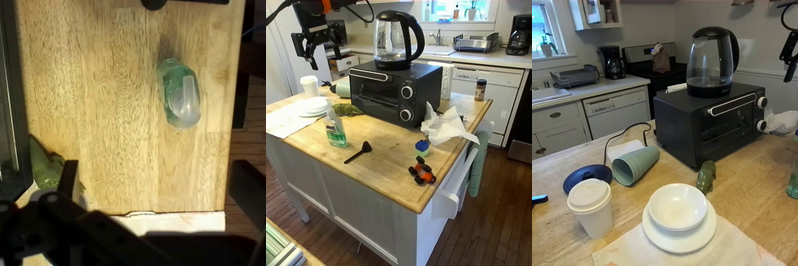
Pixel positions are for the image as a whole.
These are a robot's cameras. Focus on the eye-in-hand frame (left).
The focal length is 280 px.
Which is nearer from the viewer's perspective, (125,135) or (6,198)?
(6,198)

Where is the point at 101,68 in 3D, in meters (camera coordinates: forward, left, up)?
(0.413, 0.047, 0.095)

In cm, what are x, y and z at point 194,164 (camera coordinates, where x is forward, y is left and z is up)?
(45.9, -9.6, -5.1)

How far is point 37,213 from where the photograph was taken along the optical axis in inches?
4.27

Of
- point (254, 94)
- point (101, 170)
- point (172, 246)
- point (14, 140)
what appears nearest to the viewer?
point (172, 246)

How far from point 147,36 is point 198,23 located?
69mm

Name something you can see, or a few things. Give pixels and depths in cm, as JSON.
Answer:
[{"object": "bottle", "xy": [170, 77], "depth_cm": 32.2}]

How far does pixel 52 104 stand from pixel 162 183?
8.57 inches

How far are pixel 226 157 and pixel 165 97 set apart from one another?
0.200 m

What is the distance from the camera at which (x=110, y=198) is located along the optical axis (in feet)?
1.581

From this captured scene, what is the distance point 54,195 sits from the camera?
11.3cm

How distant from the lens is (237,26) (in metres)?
0.395

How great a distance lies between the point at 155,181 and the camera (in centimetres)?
47.0

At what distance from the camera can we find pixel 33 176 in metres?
0.426

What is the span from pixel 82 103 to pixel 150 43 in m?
0.132

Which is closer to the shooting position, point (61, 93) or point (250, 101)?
point (61, 93)

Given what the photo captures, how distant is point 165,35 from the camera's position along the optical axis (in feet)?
1.308

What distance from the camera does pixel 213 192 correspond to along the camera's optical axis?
0.474 metres
